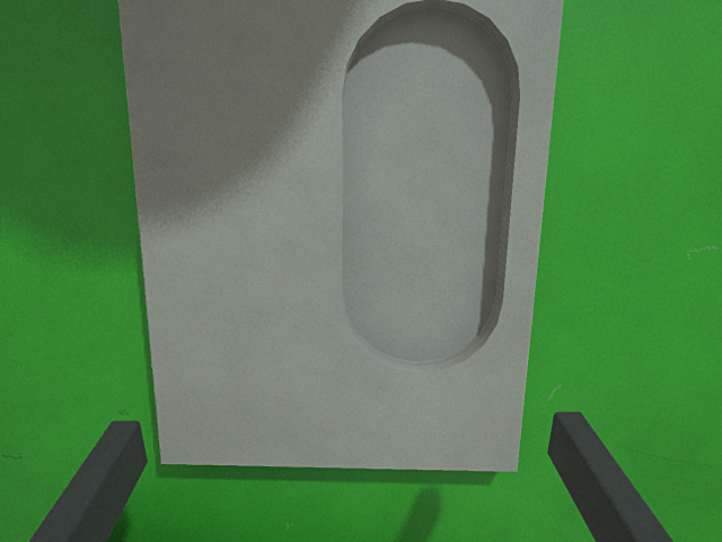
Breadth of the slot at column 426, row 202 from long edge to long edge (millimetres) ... 41
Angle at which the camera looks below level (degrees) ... 77
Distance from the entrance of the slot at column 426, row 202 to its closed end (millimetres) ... 7
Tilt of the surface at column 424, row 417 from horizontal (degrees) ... 0
